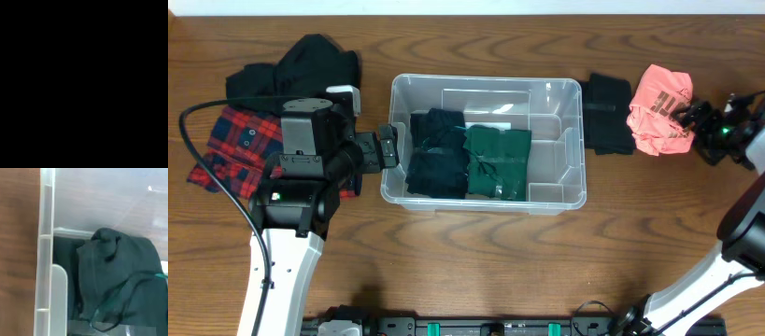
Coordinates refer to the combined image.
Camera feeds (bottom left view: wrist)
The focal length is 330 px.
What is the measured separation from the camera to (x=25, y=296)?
1.100 feet

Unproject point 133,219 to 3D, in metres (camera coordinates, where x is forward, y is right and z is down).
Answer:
(0.351, 0.050, -0.033)

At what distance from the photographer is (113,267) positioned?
30.9 cm

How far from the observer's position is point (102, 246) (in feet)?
1.042

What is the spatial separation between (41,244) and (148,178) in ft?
0.418

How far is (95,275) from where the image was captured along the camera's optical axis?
1.005ft

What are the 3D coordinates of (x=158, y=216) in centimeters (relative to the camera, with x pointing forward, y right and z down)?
(34.8, 7.5, -3.5)

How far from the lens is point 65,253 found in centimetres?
33.1

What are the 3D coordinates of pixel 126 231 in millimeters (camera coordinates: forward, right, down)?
(373, 46, -22)

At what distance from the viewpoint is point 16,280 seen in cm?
33.9

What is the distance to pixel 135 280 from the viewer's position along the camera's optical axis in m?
0.316

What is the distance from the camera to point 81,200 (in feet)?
1.030

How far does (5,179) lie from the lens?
379 millimetres
